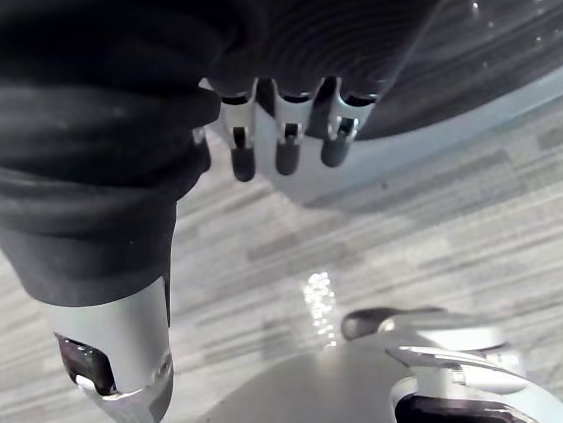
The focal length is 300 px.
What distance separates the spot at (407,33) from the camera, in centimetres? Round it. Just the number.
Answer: 7
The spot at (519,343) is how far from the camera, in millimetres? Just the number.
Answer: 479
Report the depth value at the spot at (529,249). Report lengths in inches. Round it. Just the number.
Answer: 20
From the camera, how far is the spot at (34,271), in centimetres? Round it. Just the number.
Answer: 6
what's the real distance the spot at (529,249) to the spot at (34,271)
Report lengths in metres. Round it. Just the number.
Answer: 0.65
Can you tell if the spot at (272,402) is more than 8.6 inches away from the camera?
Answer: Nope.
